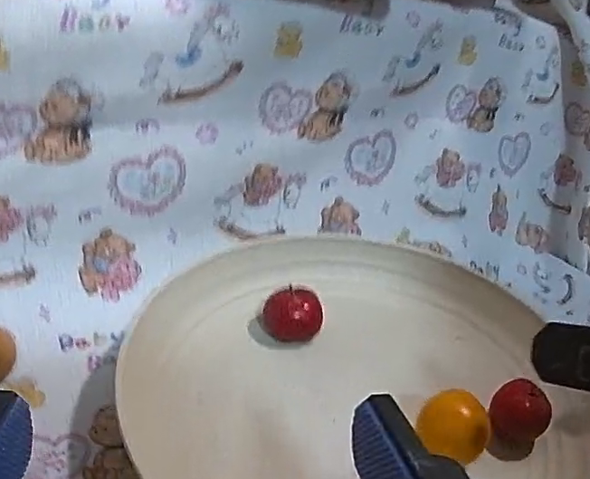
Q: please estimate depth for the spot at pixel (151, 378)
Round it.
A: 19cm
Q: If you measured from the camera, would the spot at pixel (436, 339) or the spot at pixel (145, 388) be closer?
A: The spot at pixel (145, 388)
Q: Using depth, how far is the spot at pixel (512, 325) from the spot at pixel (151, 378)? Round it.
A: 17cm
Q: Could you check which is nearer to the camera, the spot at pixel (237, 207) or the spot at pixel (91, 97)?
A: The spot at pixel (91, 97)
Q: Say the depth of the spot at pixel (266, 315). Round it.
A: 24cm
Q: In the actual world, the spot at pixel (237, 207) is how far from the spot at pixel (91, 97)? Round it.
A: 10cm
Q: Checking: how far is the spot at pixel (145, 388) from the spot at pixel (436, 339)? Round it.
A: 14cm
